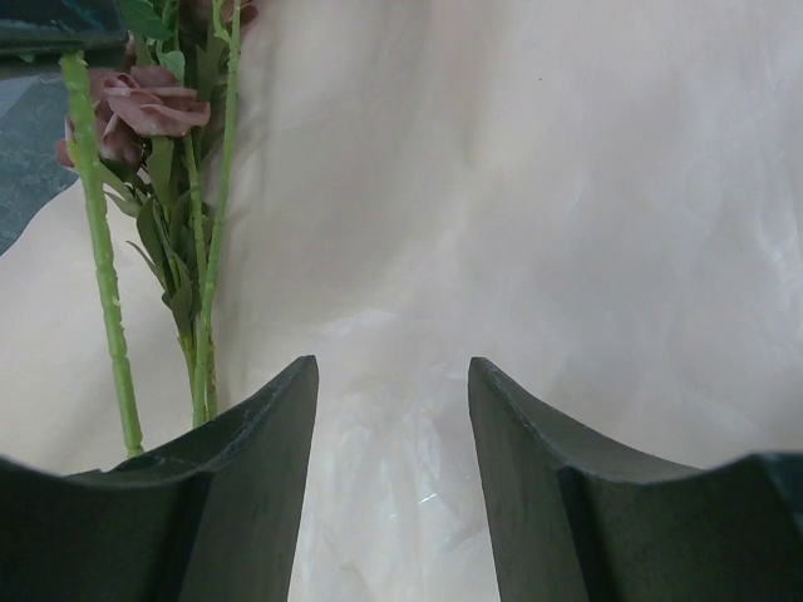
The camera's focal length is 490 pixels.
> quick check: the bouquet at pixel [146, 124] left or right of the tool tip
It's left for the bouquet at pixel [146, 124].
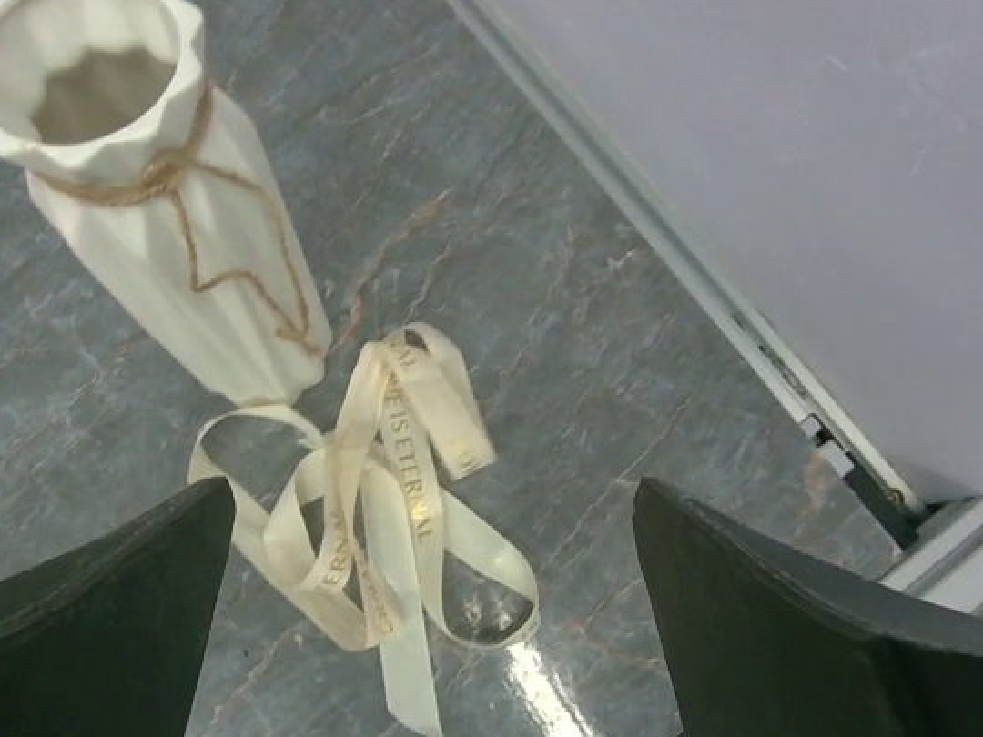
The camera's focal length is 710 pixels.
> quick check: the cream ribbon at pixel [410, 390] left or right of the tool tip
It's left for the cream ribbon at pixel [410, 390].
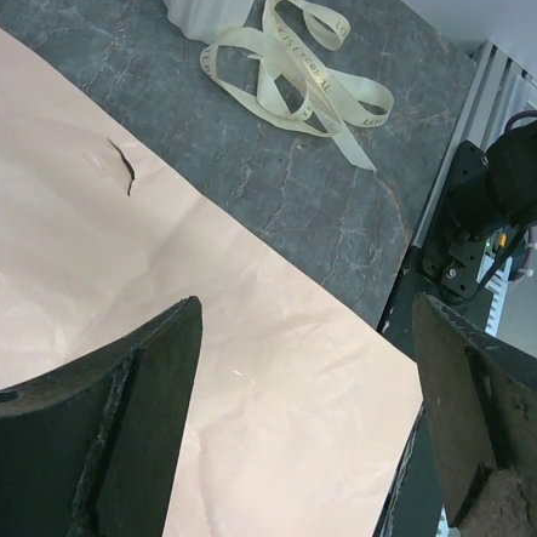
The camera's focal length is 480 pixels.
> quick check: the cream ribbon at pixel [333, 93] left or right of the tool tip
It's right for the cream ribbon at pixel [333, 93].
